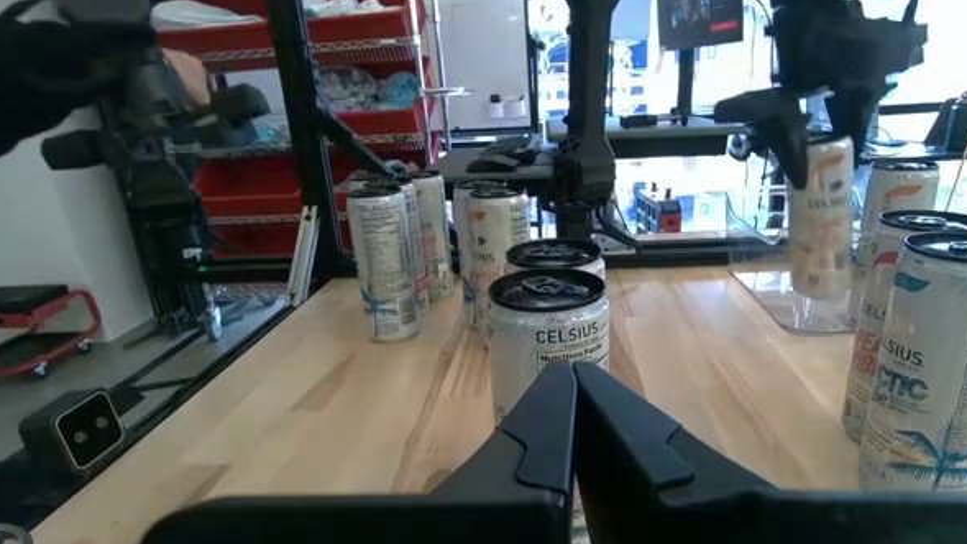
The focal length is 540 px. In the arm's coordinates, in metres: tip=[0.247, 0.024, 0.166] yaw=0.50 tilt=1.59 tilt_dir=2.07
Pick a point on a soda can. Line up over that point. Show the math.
Soda can: at (376, 202)
Going straight down, the gripper lands: below the image
Gap right in the image ≈ -0.159 m
Gap up in the image ≈ 0.415 m
Image right, in the arm's axes = (cos(yaw), sin(yaw)) = (cos(0.50), sin(0.50)) = (0.878, 0.479)
Image up, in the arm's axes = (-sin(yaw), cos(yaw)) = (-0.479, 0.878)
Move = gap right × image right + gap up × image up = -0.159 × (0.878, 0.479) + 0.415 × (-0.479, 0.878) = (-0.338, 0.288) m
Target = tip + move = (0.247, 0.024) + (-0.338, 0.288) = (-0.091, 0.312) m
Length of the move = √((-0.338)² + 0.288²) = 0.444 m
Lined up to begin with (within 0.02 m)? 0.444 ≥ 0.02, so no
